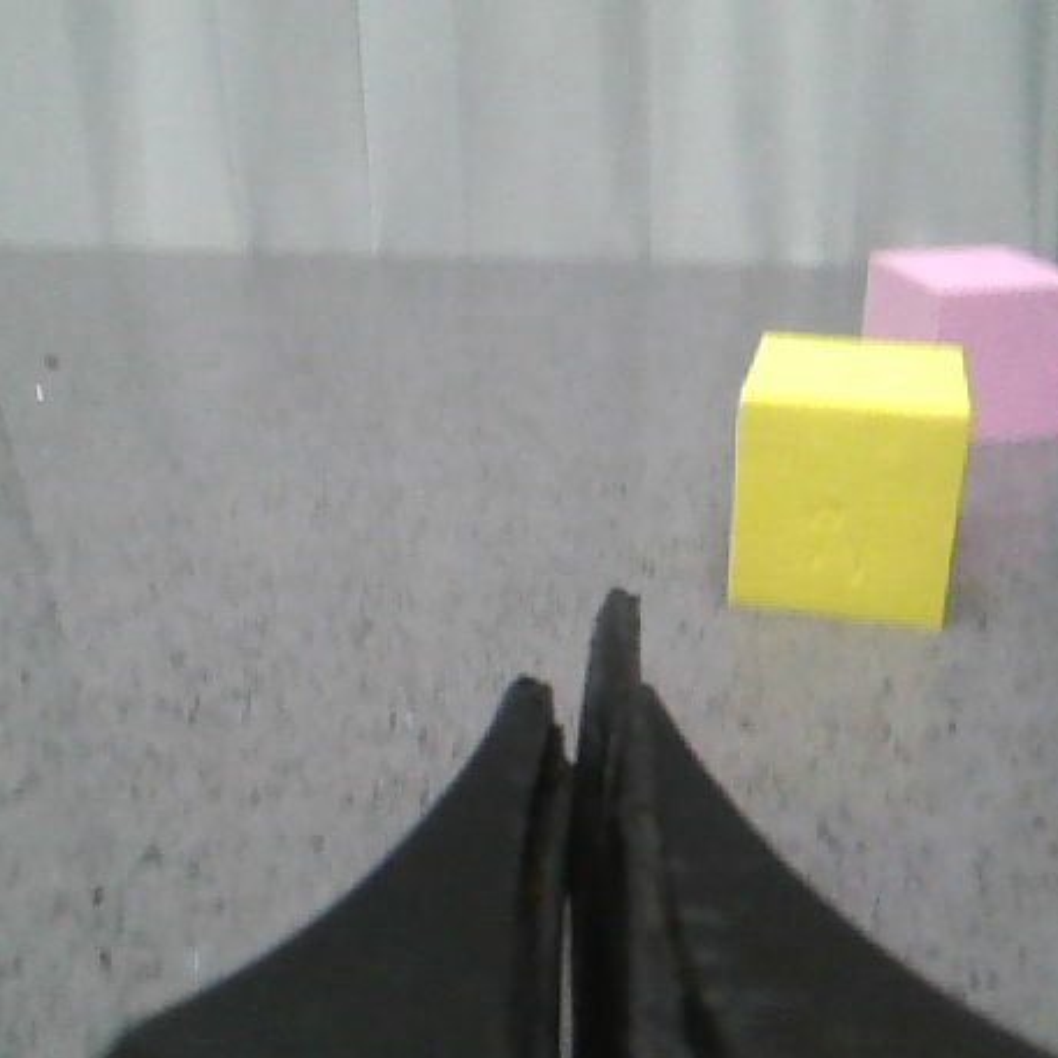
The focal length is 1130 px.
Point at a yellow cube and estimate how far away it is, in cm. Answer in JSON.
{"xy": [852, 428], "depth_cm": 30.1}
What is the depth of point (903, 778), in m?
0.26
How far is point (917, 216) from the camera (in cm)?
72.0
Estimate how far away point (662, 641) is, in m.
0.31
